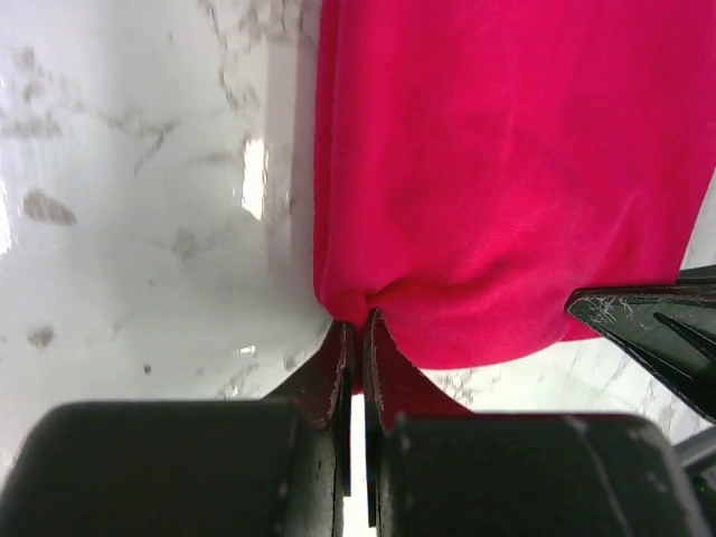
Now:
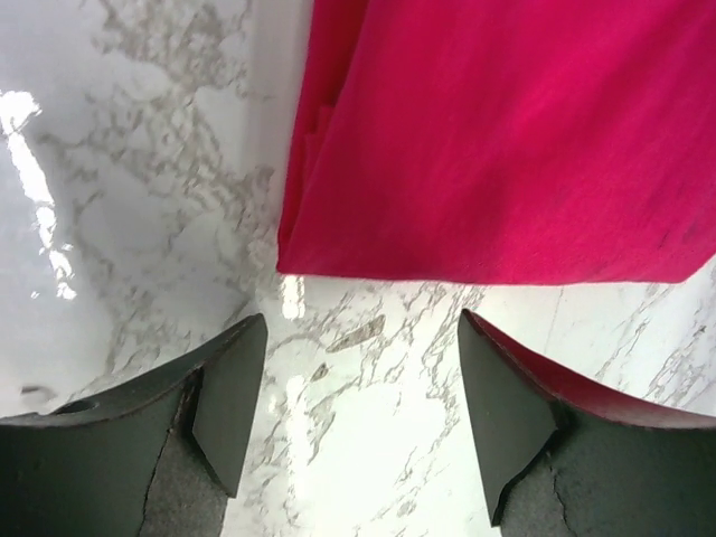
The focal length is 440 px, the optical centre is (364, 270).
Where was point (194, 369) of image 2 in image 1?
on the gripper
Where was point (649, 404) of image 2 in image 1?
on the gripper
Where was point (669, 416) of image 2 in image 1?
on the gripper
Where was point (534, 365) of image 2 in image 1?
on the gripper
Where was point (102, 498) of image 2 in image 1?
on the gripper
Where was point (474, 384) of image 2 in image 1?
on the gripper
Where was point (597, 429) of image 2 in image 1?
on the gripper
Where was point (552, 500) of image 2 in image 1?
on the gripper
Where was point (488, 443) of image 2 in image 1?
on the gripper
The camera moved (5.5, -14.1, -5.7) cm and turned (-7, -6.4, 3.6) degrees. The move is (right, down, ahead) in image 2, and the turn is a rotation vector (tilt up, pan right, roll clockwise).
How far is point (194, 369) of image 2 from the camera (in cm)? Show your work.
Same point in image 1: it moves with the camera, so can't triangulate
Depth ~ 9.5 cm
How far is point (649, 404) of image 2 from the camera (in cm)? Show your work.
Same point in image 1: it moves with the camera, so can't triangulate
Depth ~ 7.5 cm
